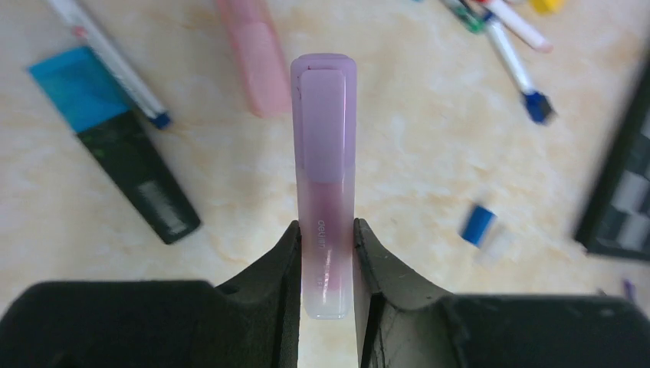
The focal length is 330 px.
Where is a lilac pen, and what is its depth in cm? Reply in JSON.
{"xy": [323, 199], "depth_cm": 12.9}
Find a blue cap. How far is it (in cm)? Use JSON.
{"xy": [478, 224], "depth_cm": 26.9}
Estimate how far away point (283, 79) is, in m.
0.189
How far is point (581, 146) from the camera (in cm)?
30.9
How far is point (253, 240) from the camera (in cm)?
21.5
